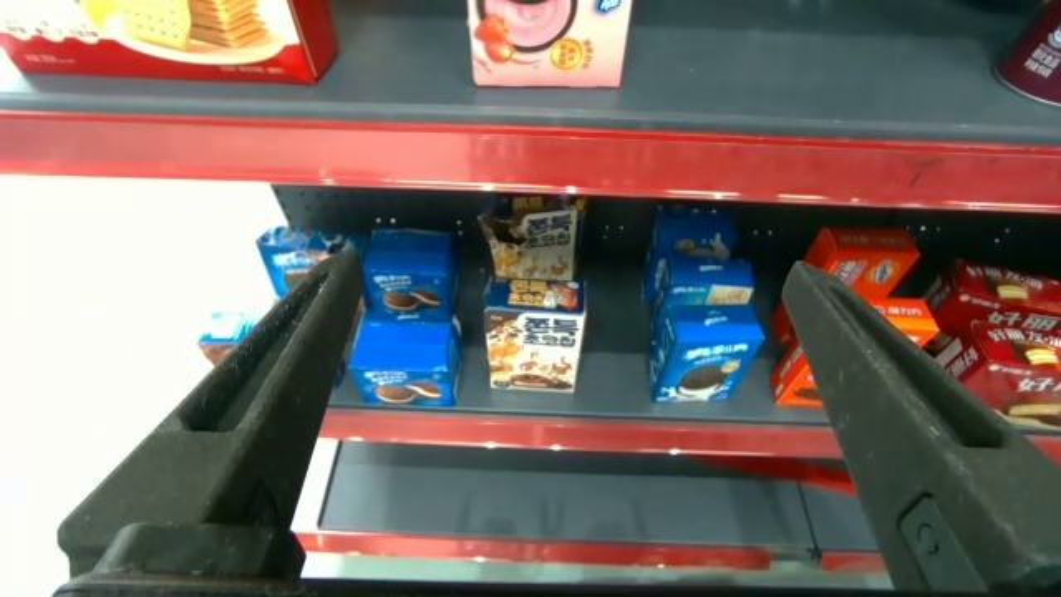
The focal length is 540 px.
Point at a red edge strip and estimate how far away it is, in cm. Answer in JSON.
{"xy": [531, 150], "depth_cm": 31.9}
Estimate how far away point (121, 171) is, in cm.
34.6
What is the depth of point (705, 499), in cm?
100.5
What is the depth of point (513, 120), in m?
0.33
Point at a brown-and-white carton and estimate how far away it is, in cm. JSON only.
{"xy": [534, 332], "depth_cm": 59.0}
